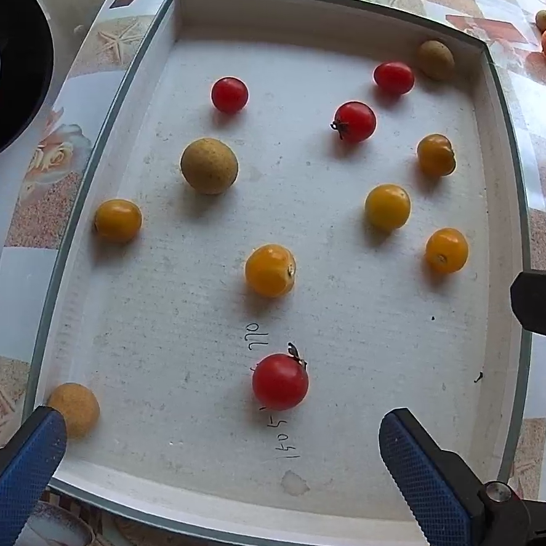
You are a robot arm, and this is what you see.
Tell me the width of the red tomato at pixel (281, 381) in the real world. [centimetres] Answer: 2.3
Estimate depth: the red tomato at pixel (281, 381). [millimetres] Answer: 145
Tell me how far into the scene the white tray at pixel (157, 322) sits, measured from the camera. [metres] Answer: 0.173
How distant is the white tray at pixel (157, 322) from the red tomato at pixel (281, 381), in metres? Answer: 0.063
